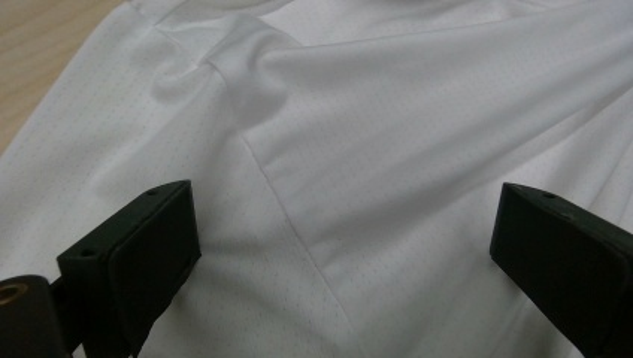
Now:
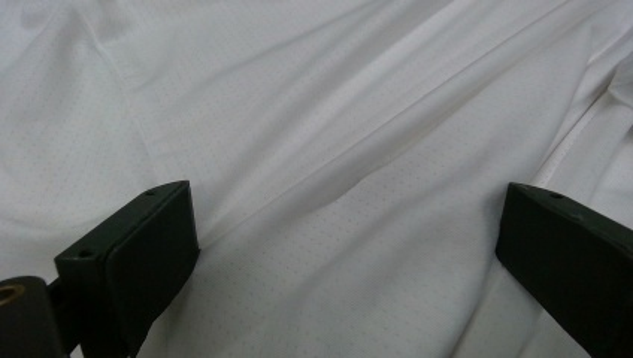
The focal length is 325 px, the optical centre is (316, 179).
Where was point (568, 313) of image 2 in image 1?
on the gripper
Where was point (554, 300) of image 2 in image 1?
on the gripper
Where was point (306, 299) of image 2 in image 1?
out of view
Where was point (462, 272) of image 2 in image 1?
out of view
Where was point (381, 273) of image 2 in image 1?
out of view
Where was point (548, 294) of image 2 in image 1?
on the gripper
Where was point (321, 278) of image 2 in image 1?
out of view
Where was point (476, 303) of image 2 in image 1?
out of view
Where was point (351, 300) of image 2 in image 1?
out of view
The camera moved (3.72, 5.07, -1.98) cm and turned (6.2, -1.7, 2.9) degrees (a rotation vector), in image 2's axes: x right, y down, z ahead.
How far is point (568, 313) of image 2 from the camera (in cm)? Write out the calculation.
Match in image 1: it moves with the camera, so can't triangulate
Depth by eye ≈ 7.6 cm
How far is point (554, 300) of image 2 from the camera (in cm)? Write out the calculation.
Match in image 1: it moves with the camera, so can't triangulate
Depth by eye ≈ 8.0 cm
